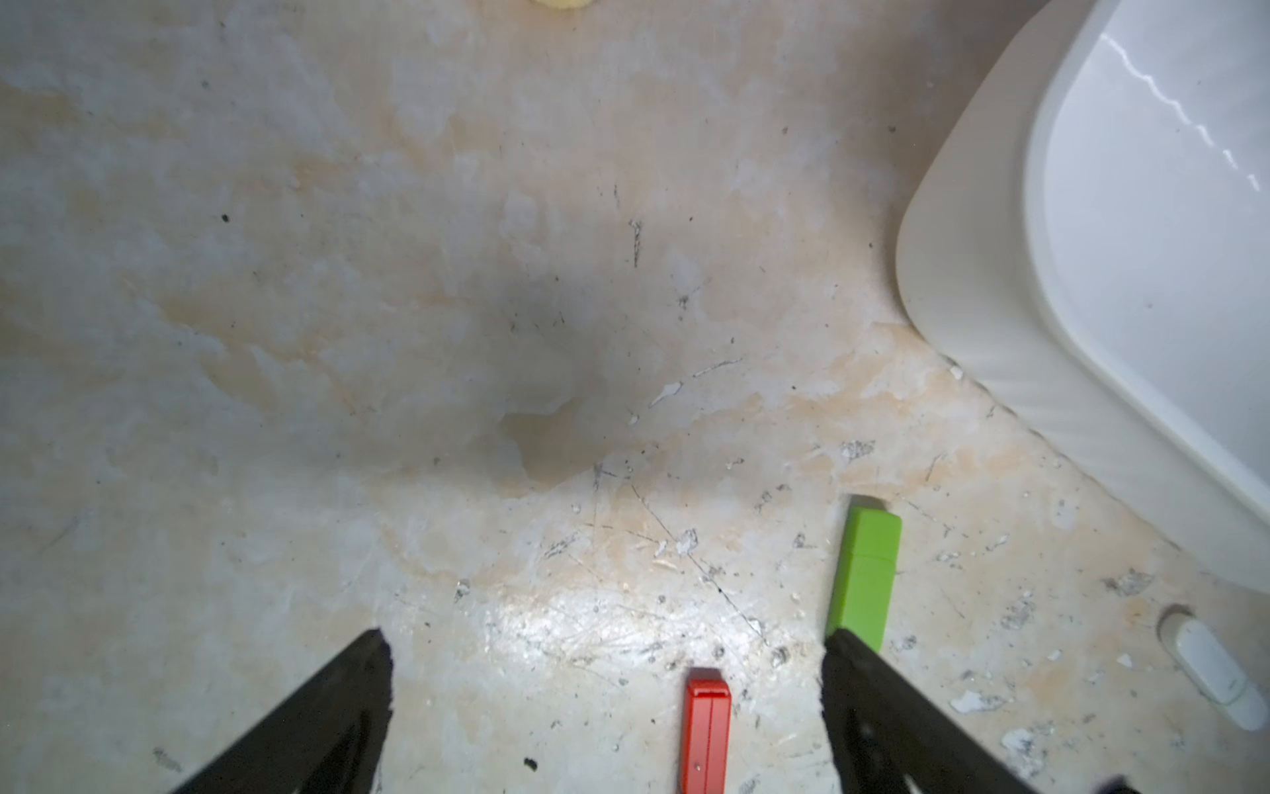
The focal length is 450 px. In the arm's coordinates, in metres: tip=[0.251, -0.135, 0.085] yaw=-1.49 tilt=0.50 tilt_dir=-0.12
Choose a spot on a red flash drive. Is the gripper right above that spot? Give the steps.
Red flash drive: pixel (708, 704)
Where the gripper would land: (602, 542)
Error right in the image: about 0.040 m
Error up in the image: about -0.057 m
Image right, in the arm's axes = (cos(yaw), sin(yaw)) = (cos(-1.49), sin(-1.49)) = (0.081, -0.997)
Image up, in the arm's axes = (-sin(yaw), cos(yaw)) = (0.997, 0.081)
Move = error right * image right + error up * image up = 0.040 * (0.081, -0.997) + (-0.057) * (0.997, 0.081) = (-0.054, -0.044) m
Target = tip + move = (0.251, -0.135) + (-0.054, -0.044) = (0.197, -0.179) m
Distance to move = sqrt((-0.054)^2 + (-0.044)^2) = 0.070 m
Lined up (within 0.02 m)? 0.070 >= 0.02, so no
